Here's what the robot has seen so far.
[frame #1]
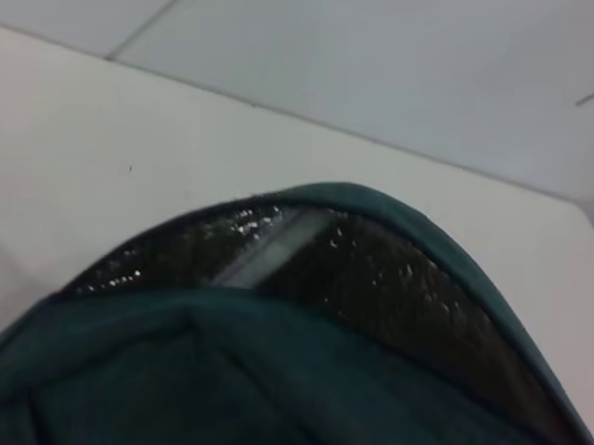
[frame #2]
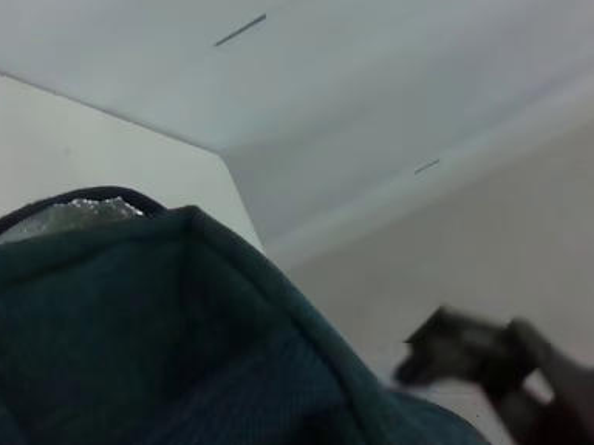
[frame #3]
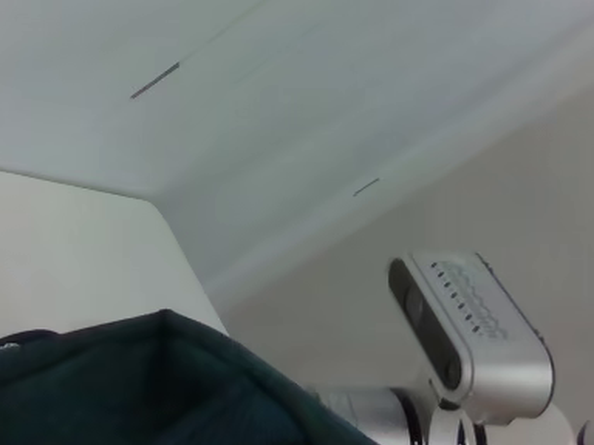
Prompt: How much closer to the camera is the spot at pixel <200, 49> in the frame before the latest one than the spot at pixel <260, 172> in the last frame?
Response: 335 millimetres

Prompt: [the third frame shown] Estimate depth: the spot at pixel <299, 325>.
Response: 1605 millimetres

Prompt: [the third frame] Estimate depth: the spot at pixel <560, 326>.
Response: 1536 millimetres

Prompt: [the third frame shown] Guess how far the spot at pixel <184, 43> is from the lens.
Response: 632 millimetres

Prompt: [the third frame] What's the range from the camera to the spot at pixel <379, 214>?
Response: 1567 millimetres

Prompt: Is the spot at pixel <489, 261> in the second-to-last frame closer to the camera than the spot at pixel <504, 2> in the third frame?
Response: No

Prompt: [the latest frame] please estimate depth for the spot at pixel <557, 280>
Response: 1536 millimetres

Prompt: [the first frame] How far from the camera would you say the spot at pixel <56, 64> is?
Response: 470 millimetres

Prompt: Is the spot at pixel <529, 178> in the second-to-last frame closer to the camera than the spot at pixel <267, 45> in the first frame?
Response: No

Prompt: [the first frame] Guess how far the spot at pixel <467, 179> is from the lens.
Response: 803 millimetres

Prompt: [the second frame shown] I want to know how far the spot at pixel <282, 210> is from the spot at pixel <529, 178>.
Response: 494 millimetres

